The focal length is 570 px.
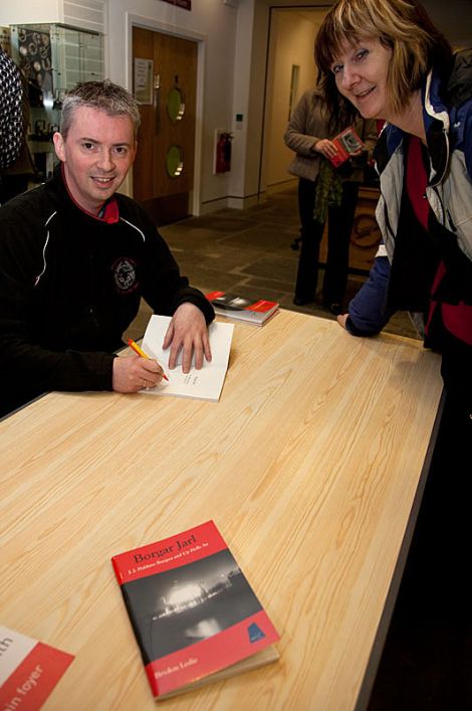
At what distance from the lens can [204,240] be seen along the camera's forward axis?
5.99 m

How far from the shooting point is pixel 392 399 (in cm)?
137

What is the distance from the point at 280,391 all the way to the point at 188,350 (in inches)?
10.2

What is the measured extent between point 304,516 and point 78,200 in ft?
3.44

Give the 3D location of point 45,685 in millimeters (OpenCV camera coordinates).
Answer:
(-220, 382, 664)

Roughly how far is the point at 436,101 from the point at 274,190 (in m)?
8.67

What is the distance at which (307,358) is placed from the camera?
156 cm

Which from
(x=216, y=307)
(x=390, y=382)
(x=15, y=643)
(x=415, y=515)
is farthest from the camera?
(x=216, y=307)

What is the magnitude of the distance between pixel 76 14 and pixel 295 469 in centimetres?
483

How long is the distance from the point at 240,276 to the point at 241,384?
3543 mm

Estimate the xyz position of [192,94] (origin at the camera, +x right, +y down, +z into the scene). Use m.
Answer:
(-0.51, -3.03, 6.65)

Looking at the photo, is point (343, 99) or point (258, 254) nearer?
point (343, 99)

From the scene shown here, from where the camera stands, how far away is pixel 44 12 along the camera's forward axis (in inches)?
177

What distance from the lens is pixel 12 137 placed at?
10.5ft

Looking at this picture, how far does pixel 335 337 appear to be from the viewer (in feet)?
5.61

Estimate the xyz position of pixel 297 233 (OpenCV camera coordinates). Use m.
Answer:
(0.70, -1.39, 6.54)

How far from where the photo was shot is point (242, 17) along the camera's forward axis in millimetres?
7164

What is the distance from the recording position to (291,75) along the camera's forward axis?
9383mm

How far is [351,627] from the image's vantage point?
76cm

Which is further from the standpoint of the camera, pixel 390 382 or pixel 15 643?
pixel 390 382

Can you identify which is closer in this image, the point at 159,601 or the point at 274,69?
the point at 159,601

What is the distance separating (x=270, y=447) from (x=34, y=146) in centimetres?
409

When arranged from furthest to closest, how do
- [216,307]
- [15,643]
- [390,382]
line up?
[216,307]
[390,382]
[15,643]
